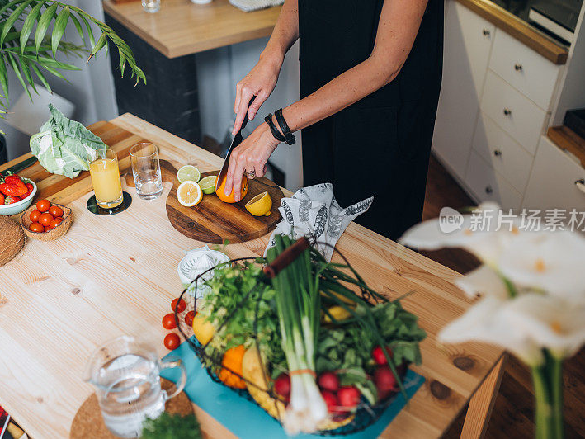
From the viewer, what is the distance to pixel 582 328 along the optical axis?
21.9 inches

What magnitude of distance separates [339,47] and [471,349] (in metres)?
0.90

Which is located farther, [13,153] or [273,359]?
[13,153]

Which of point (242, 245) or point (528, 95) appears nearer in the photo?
point (242, 245)

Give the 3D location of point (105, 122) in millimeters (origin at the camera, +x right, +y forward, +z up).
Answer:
(-626, 1788, 324)

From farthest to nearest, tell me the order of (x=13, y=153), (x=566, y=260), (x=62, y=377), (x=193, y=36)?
1. (x=13, y=153)
2. (x=193, y=36)
3. (x=62, y=377)
4. (x=566, y=260)

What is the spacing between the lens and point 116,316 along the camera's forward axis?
1140 mm

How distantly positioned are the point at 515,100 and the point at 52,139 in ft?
6.64

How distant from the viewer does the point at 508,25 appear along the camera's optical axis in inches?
94.5

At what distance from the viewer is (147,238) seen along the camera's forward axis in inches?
53.0

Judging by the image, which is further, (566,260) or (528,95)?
(528,95)

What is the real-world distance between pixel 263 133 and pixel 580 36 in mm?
1506

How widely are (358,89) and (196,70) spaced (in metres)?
1.72

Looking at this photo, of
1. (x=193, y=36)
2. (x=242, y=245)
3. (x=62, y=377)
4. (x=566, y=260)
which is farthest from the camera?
(x=193, y=36)

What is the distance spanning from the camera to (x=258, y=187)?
1507mm

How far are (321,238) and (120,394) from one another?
0.60 meters

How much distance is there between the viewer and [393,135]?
1.60 m

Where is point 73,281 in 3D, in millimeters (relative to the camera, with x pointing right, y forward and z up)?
(-502, 1223, -143)

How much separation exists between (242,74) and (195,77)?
33 centimetres

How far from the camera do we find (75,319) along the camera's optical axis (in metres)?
1.13

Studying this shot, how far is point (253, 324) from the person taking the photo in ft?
2.88

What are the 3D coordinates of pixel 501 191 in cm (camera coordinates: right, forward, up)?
(107, 275, 14)

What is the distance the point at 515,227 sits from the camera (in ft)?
2.28
